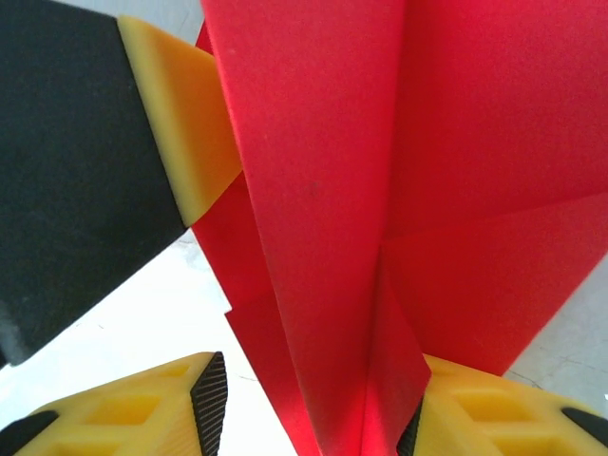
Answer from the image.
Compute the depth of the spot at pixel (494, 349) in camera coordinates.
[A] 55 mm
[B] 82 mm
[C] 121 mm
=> B
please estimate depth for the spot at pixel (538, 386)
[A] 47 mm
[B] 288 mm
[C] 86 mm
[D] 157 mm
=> C
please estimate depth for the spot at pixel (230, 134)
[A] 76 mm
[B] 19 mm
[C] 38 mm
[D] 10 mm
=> A
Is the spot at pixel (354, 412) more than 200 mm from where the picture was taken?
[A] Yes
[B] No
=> B
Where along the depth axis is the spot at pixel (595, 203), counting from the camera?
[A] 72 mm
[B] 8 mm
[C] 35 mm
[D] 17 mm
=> A
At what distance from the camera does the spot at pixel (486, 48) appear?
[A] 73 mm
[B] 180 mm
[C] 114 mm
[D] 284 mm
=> A
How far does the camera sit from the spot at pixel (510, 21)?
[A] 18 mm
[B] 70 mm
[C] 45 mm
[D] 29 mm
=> B
